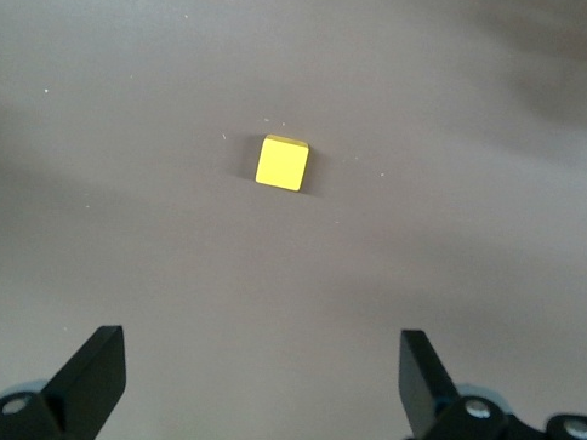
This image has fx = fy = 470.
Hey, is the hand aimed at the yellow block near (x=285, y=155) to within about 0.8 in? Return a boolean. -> False
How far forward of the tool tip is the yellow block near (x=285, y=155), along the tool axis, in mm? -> I'd say 353 mm.
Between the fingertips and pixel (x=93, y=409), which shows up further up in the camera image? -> The fingertips are further up in the camera image.
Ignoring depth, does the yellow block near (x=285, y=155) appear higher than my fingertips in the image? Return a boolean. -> True.
